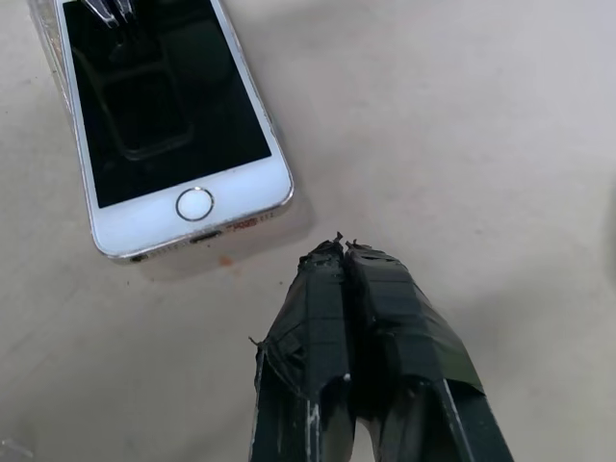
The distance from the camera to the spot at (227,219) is 11.5 cm.
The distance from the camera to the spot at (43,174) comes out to 12.8 cm.
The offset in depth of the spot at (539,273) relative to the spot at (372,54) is -2.4 cm.
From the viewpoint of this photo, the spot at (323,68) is 14.9 cm away.
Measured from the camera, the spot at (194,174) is 11.8 cm away.
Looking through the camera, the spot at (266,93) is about 14.1 cm away.
